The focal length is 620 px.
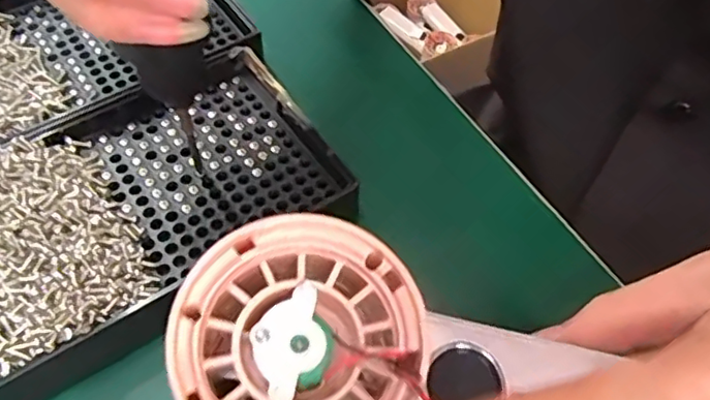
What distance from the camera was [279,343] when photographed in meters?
0.157

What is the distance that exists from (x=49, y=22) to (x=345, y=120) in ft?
0.462

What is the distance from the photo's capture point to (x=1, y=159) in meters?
0.215

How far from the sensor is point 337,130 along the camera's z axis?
0.965 feet

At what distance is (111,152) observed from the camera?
0.236 meters

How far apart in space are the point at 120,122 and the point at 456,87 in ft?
0.870

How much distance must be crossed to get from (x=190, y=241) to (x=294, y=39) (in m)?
0.124

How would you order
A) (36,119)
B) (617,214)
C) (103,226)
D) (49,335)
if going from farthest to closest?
(617,214) > (36,119) > (103,226) > (49,335)

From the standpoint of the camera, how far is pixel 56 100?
245mm

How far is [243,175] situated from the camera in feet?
0.766

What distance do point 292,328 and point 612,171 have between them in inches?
7.07

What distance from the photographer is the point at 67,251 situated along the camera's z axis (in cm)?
20.0

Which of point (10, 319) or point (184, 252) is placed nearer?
point (10, 319)

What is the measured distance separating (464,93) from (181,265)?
288mm

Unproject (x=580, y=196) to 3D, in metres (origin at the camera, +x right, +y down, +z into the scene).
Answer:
(0.102, -0.001, 0.280)

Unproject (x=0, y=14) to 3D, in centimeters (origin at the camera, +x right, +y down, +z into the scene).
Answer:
(-15.8, -8.3, 27.2)

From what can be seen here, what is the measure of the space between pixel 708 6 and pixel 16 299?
0.250m

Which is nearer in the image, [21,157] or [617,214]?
[21,157]

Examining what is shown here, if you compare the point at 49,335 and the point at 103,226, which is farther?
the point at 103,226

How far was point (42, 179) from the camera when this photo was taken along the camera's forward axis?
8.50 inches

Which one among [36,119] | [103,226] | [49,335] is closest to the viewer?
[49,335]

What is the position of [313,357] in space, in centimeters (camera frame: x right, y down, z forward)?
(-1.1, 4.0, 15.7)

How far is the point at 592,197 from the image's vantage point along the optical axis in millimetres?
279
